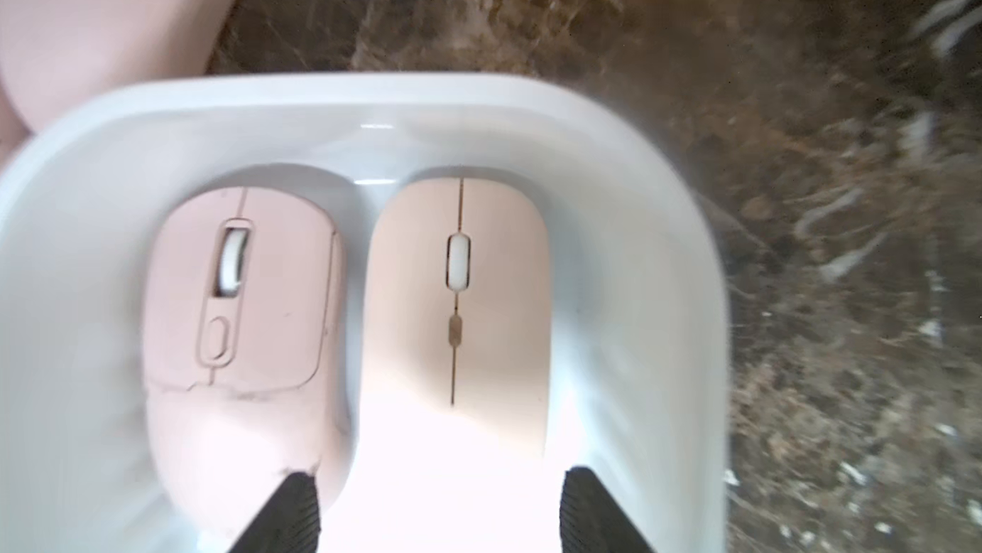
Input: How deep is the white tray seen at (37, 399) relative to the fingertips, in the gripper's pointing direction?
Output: 27 millimeters.
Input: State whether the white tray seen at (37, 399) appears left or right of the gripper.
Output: Left.
